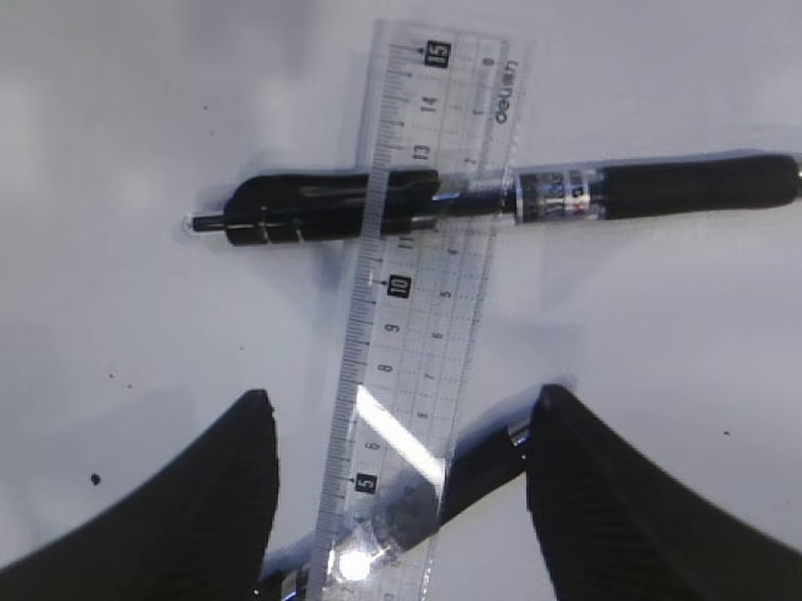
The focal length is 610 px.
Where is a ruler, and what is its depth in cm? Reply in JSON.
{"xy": [444, 100], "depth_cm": 13.3}
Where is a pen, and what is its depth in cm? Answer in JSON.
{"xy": [293, 207], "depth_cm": 13.8}
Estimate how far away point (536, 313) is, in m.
0.15
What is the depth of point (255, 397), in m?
0.11
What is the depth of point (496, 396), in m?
0.15
